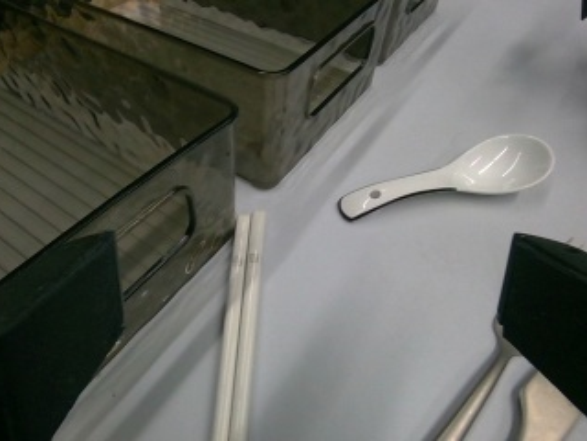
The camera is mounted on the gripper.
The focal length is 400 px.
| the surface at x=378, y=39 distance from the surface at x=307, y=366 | 8.8 in. |
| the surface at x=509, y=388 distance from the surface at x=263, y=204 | 5.8 in. |
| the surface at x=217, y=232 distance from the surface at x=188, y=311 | 1.6 in. |
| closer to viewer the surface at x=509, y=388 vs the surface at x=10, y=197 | The surface at x=509, y=388. |
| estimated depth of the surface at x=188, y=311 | 7.3 in. |
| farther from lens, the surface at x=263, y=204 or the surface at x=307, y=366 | The surface at x=263, y=204. |
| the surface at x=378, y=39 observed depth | 11.0 in. |
